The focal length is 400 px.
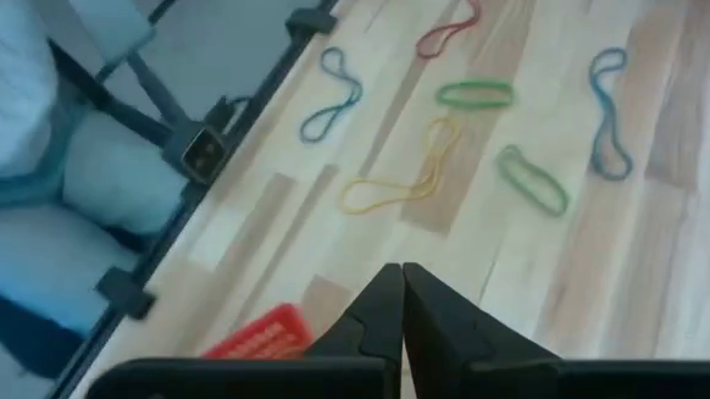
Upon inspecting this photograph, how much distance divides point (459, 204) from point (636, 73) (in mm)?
220

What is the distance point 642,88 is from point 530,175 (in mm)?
144

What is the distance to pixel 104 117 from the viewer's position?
780mm

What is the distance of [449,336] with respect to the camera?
6.5cm

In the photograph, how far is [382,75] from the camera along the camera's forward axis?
16.82 inches

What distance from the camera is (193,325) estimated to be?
1.116 ft

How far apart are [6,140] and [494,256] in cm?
73.7

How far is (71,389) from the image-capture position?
33.3 centimetres

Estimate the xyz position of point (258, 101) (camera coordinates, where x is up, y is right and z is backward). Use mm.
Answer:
(107, -106, -439)

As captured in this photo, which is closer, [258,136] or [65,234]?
[258,136]

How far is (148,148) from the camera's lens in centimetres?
74.1

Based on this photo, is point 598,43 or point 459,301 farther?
point 598,43

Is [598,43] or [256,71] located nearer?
[598,43]

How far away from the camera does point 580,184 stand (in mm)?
336

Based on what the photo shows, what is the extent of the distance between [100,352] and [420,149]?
0.339 meters

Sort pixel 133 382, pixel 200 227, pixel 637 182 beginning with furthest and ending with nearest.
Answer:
pixel 200 227, pixel 637 182, pixel 133 382

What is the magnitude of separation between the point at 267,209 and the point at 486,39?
0.291m

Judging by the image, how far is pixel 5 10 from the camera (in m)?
0.655

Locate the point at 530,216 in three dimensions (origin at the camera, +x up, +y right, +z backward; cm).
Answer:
(-1.5, 14.9, -33.2)

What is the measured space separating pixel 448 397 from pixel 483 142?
335 millimetres

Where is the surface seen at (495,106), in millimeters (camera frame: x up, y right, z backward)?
(90, 138, -386)

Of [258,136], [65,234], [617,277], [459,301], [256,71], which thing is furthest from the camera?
[65,234]

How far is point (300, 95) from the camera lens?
0.434m
